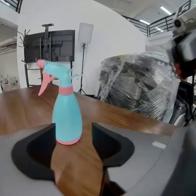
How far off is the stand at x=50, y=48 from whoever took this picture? About 101.3 centimetres.
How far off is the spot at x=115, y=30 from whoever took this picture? About 151.1 centimetres.
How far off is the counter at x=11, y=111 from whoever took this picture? About 17.4 centimetres.
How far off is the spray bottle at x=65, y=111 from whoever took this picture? About 13.6 centimetres.
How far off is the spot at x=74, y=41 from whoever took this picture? About 122.4 centimetres.
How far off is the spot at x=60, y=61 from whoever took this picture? About 128.4 centimetres.
